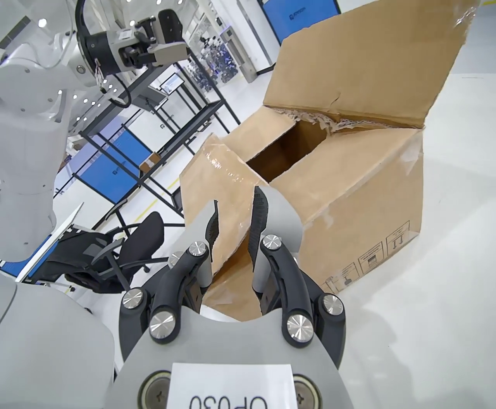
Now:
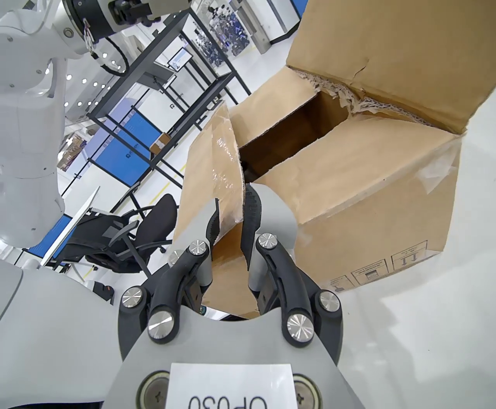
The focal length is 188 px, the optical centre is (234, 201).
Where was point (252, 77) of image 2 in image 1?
[240, 103]
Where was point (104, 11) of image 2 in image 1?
[114, 53]
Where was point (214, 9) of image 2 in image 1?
[206, 39]
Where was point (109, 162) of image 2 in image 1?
[94, 178]
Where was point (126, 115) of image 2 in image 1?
[116, 133]
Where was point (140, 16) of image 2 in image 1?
[146, 62]
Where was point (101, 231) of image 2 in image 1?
[81, 249]
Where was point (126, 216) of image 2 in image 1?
[111, 233]
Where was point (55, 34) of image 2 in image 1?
[69, 70]
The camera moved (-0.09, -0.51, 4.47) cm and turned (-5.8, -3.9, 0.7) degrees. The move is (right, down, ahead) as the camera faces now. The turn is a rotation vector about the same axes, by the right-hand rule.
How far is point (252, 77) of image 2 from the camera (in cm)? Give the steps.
Match in image 1: (240, 103)
Lens distortion: too large to triangulate
Depth ≈ 333.5 cm
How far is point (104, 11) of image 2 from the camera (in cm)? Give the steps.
Match in image 1: (114, 53)
Lens distortion: too large to triangulate
Depth ≈ 20.3 cm
